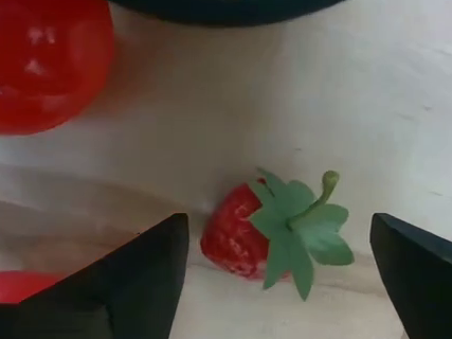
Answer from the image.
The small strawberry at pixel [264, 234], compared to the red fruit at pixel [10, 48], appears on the right side in the image.
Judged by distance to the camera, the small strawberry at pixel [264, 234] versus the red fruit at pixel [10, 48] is farther.
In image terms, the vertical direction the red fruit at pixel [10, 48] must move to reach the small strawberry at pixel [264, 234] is down.
